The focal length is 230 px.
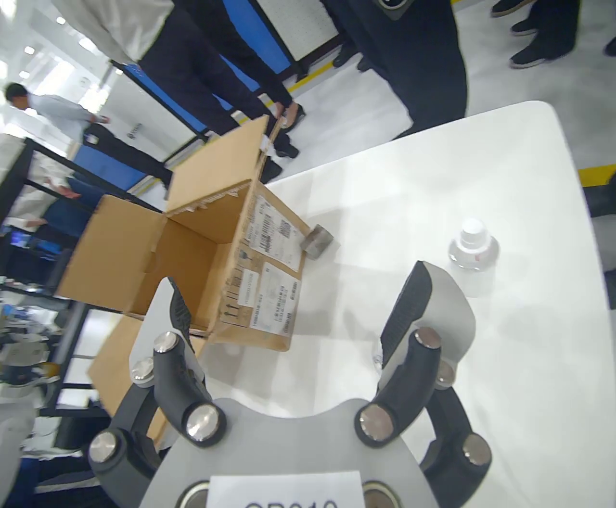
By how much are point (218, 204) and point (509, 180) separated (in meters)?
0.445

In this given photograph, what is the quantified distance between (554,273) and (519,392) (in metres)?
0.128

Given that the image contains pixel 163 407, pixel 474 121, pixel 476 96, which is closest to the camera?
pixel 163 407

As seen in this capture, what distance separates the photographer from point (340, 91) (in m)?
1.674

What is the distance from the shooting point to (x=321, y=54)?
1.874m

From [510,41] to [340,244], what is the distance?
1.531m

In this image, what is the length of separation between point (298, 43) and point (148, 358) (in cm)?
246.6

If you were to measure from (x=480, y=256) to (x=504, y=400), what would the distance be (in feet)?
0.504

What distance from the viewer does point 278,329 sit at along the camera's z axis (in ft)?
1.170

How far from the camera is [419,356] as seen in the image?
0.068m

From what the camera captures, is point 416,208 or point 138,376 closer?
point 138,376

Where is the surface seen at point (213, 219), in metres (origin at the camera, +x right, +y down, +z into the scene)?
(-0.192, -0.068, 0.489)

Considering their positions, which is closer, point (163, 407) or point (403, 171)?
point (163, 407)

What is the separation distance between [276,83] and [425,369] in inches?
80.01

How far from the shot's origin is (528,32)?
0.943 metres

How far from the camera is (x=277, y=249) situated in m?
0.365

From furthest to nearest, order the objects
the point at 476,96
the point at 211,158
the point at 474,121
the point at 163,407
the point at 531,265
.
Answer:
1. the point at 476,96
2. the point at 211,158
3. the point at 474,121
4. the point at 531,265
5. the point at 163,407

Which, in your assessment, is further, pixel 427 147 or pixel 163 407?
pixel 427 147

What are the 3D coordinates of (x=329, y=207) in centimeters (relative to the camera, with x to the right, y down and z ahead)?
(4.8, -8.4, 43.7)

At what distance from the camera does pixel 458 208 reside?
0.304m

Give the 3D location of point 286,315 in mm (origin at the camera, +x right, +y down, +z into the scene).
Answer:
(-28, 102, 373)

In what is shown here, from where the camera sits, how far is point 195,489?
0.147ft

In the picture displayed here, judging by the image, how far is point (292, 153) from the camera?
1.643 meters
